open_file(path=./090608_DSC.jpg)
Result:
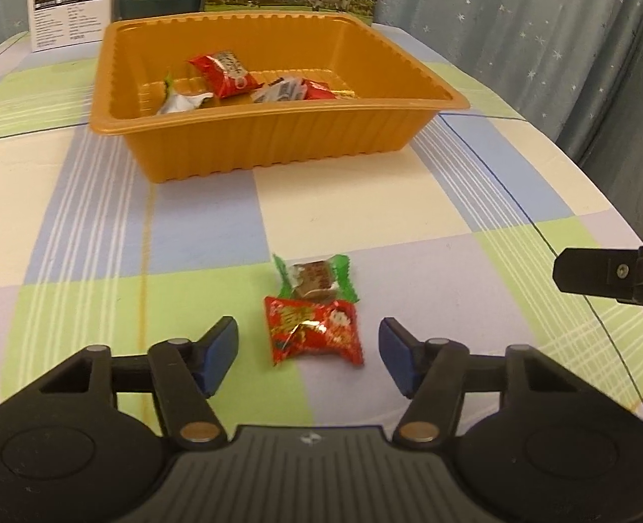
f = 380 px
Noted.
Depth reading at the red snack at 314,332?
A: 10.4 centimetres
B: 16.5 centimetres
B
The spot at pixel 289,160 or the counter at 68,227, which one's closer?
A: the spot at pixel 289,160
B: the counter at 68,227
B
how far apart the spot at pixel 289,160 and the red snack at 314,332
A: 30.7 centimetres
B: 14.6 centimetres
B
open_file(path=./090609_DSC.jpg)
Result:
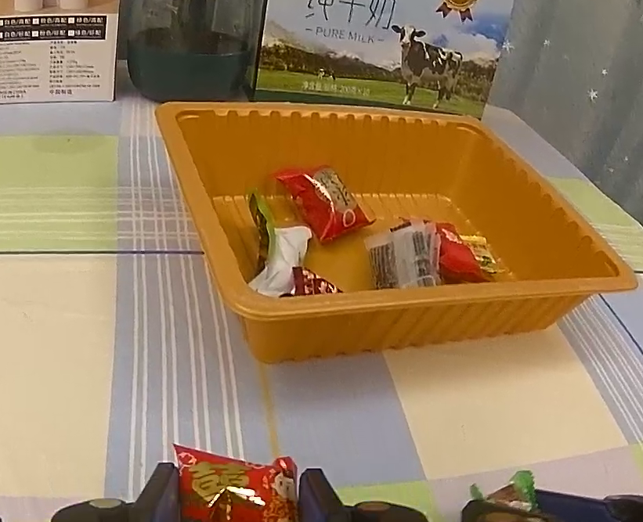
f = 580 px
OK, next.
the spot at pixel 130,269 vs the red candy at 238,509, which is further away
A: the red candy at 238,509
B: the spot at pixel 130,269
B
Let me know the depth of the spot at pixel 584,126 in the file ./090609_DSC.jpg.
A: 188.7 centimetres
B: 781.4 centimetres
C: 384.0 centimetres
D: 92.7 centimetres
D
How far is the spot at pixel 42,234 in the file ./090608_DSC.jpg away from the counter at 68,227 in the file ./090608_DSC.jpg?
1.9 centimetres
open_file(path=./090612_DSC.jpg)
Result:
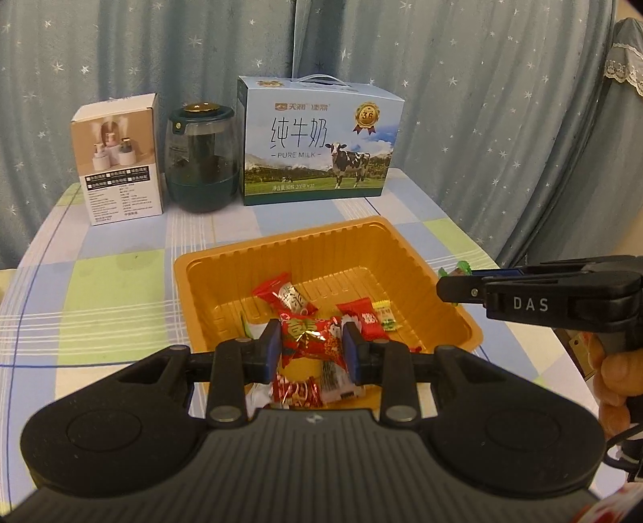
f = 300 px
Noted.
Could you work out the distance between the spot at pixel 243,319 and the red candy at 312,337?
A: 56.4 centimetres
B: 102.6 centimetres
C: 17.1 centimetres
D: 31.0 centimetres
C
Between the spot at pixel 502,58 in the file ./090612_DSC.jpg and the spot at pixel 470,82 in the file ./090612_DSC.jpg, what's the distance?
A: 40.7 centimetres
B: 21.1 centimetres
B
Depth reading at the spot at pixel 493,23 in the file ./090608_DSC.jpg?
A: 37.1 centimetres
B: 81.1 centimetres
B
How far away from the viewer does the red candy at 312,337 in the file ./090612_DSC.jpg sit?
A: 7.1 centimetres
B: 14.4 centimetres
B
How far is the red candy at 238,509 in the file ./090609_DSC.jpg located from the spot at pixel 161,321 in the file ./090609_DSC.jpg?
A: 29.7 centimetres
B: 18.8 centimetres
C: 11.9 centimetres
B
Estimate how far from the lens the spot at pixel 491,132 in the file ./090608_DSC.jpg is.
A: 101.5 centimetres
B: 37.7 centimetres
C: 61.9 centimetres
B
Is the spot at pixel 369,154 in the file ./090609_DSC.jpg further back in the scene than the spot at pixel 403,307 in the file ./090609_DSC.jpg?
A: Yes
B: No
A
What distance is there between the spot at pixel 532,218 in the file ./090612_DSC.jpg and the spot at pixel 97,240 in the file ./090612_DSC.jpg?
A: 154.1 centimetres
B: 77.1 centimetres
A
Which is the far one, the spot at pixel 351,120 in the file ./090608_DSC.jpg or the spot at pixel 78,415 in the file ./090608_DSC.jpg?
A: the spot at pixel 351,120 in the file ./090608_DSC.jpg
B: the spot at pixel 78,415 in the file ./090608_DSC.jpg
A
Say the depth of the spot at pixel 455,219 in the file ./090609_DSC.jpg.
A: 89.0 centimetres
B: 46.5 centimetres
B
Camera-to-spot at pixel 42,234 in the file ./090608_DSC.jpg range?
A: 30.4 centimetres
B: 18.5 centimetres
B
